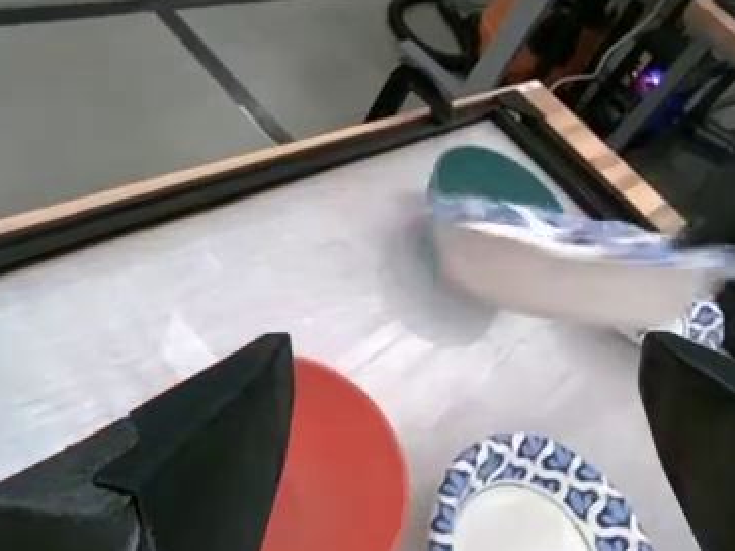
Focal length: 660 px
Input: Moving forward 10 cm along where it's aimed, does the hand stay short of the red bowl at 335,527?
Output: Yes
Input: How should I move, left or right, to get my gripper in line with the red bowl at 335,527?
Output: left
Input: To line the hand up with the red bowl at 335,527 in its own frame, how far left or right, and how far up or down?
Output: 5.6 cm to the left, then 24.8 cm down
